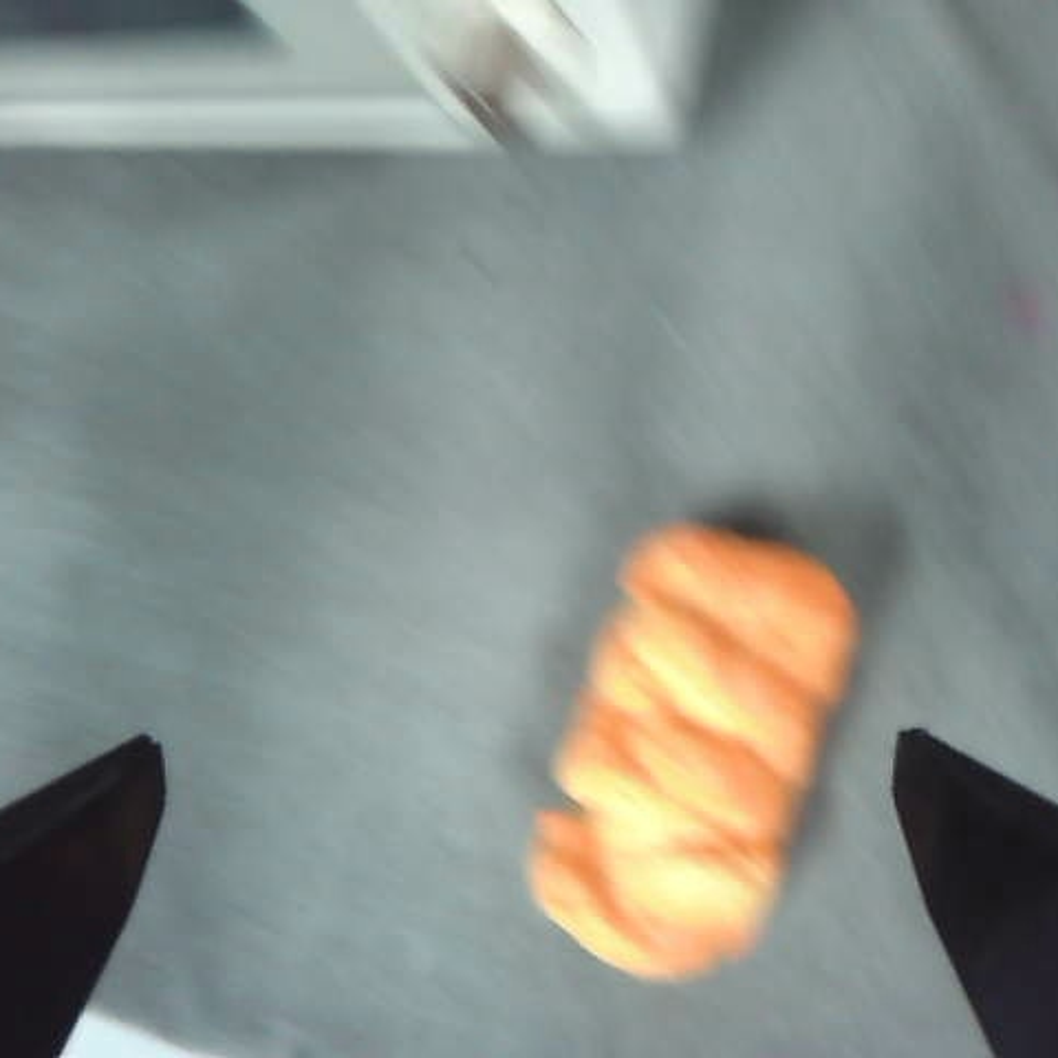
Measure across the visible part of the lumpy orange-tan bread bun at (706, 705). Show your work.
Actual size ≈ 10.7 cm
Opposite edges: (619, 969), (760, 542)
Apparent size = √((760 - 619)² + (969 - 542)²) = 450 px
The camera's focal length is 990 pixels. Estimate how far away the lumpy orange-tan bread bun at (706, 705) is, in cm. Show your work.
Distance from the camera = focal length · actual size / apparent size = 990 · 10.7 / 450 = 23.5 cm
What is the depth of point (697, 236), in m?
0.288
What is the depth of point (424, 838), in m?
0.292
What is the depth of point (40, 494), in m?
0.353
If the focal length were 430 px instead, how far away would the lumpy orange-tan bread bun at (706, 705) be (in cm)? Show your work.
Distance from the camera = focal length · actual size / apparent size = 430 · 10.7 / 450 = 10.2 cm
